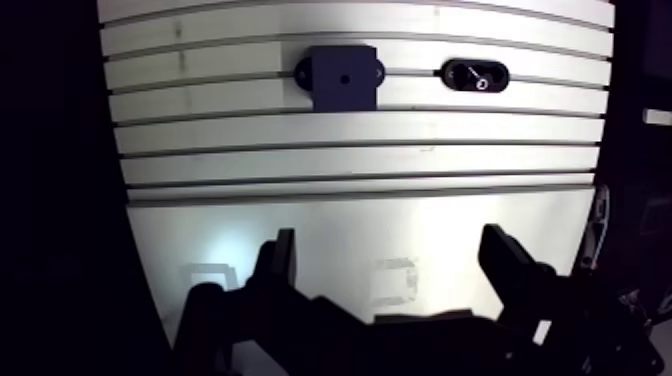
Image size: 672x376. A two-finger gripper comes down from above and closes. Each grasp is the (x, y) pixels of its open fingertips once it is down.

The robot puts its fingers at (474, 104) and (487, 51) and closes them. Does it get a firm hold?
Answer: Yes

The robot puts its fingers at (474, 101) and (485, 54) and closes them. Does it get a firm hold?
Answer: Yes

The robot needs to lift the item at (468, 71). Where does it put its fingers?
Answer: [[478, 103], [486, 53]]

